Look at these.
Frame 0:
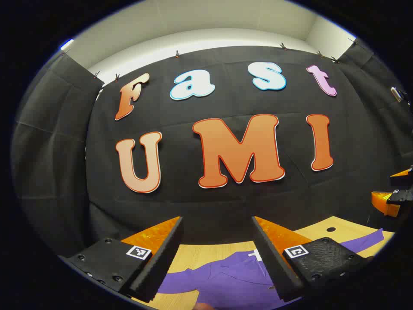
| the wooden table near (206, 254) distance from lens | 52.7 cm |
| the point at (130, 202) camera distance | 66.0 cm |
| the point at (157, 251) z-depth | 7.3 cm |
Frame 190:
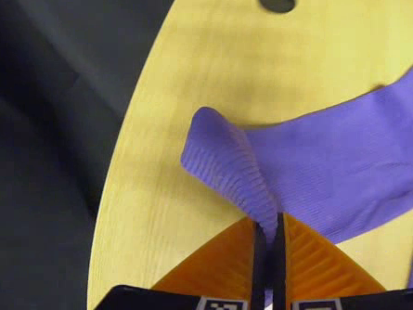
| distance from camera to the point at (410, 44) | 31.3 cm |
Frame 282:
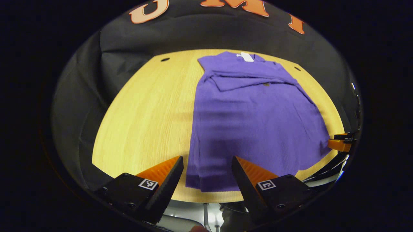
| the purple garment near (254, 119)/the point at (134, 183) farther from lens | The purple garment near (254, 119) |
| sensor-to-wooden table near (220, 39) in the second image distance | 35.0 cm |
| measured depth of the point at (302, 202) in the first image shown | 55.4 cm |
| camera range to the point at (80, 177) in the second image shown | 88.7 cm |
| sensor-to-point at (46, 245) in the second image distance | 63.0 cm |
